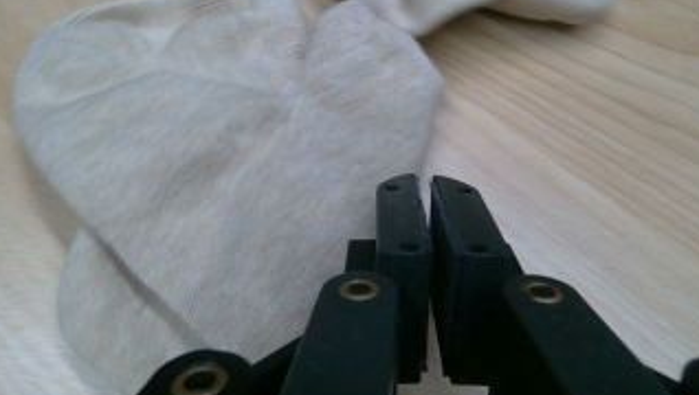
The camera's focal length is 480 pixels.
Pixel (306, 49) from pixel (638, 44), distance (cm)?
Roughly 10.7 centimeters in a straight line.
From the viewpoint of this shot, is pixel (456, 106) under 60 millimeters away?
no
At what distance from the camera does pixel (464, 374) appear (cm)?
7.9 centimeters.
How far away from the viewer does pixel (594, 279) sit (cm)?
Approximately 11.3 centimeters.
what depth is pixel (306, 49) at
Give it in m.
About 0.120 meters.
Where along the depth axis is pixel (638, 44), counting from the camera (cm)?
14.7 centimeters.
